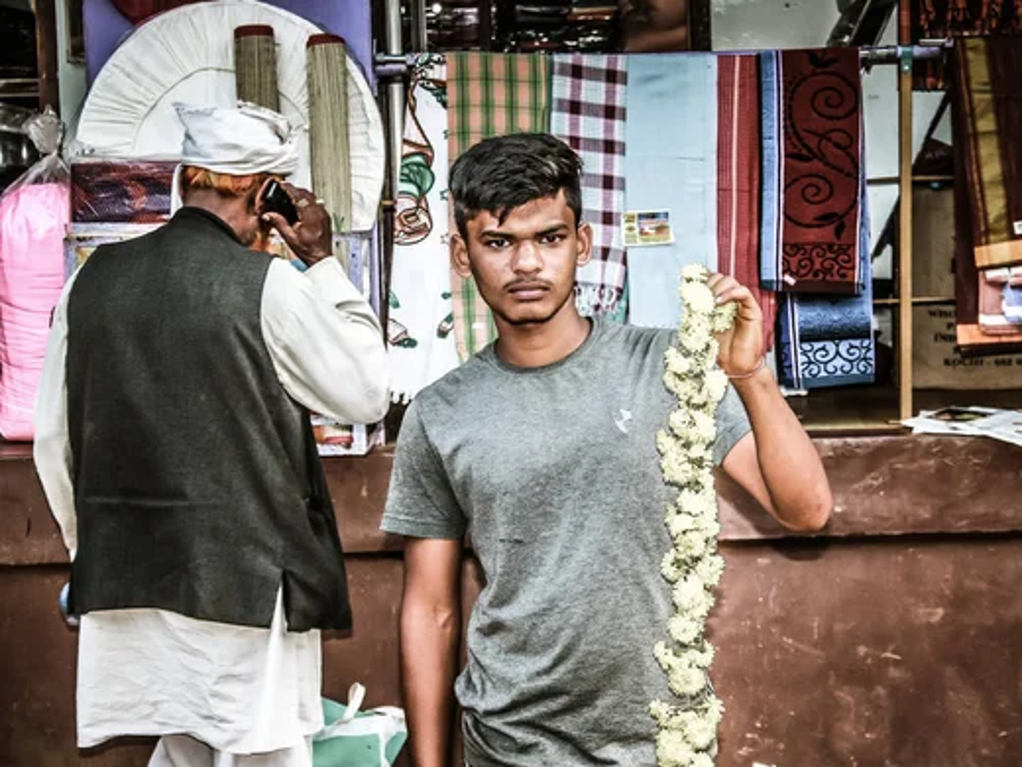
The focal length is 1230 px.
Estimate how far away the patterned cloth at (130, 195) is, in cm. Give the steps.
Endpoints: (70, 191), (172, 191)
Real size ≈ 30.3 cm
Size in pixels = 172 − 70 = 102 px
Depth = focal length × real size ÷ size in pixels = 1230 × 30.3 ÷ 102 = 365.4 cm
